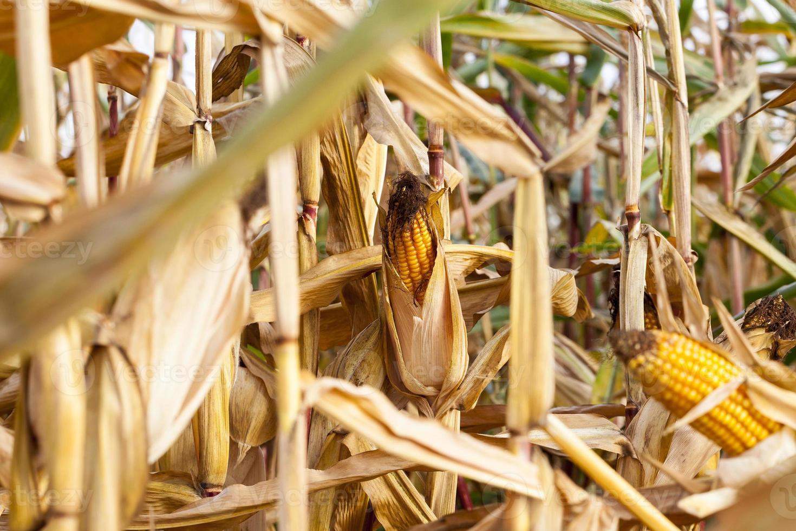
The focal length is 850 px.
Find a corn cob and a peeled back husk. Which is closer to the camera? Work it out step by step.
Corn cob: pixel (692, 383), depth ≈ 66.4 cm
Peeled back husk: pixel (424, 328), depth ≈ 86.7 cm
Compare the depths: 66.4 < 86.7
Closer to the camera: corn cob
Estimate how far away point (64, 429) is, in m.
0.558
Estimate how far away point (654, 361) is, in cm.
65.8
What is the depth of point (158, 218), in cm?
47.8
